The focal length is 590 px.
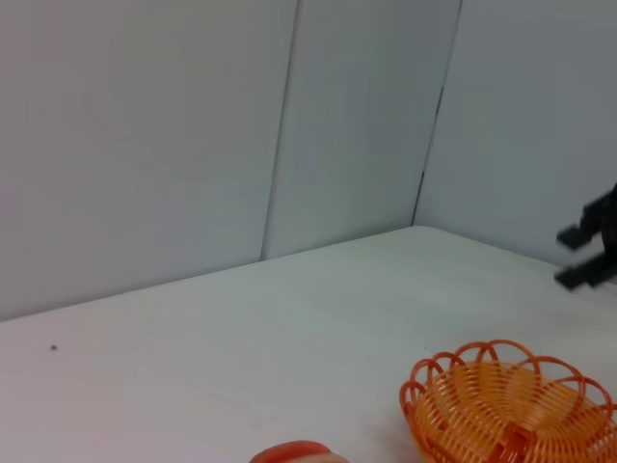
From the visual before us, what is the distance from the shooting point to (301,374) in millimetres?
433

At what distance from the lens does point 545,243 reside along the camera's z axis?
0.86 metres

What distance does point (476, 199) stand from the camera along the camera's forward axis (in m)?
0.91

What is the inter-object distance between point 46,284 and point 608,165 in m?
0.71

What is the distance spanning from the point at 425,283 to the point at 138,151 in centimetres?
36.1

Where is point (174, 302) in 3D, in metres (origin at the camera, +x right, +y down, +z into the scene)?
(-0.112, 0.060, 0.517)

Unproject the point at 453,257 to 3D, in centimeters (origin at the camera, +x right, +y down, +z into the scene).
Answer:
(20.8, 3.1, 80.8)

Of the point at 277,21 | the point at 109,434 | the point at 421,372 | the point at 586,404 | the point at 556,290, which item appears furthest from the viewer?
the point at 556,290

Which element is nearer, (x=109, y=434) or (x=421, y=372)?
(x=109, y=434)

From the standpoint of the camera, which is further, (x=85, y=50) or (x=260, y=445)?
(x=85, y=50)

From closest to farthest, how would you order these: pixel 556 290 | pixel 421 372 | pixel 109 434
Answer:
pixel 109 434 < pixel 421 372 < pixel 556 290

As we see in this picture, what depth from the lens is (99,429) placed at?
33.8 cm

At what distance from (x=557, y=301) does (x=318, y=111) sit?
35.5cm

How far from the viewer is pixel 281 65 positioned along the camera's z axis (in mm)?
590

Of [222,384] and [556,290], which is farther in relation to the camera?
[556,290]

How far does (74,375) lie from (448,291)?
0.42 meters

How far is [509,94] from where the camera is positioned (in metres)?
0.86

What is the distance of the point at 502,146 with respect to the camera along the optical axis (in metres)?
0.88

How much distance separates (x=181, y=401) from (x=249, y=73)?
31.7 centimetres

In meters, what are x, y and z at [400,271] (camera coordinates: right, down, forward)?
(0.119, 0.045, 0.708)

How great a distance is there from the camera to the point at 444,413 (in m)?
0.37

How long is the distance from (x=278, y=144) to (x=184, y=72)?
152 mm

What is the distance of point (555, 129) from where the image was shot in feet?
2.72
